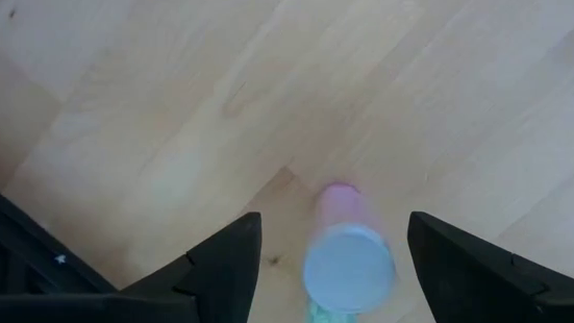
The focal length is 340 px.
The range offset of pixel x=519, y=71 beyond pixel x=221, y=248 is 6.0 cm.
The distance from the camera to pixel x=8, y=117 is 16.4 cm.
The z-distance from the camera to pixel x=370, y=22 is 14.0 cm.
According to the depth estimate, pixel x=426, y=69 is 14.1 cm from the camera.
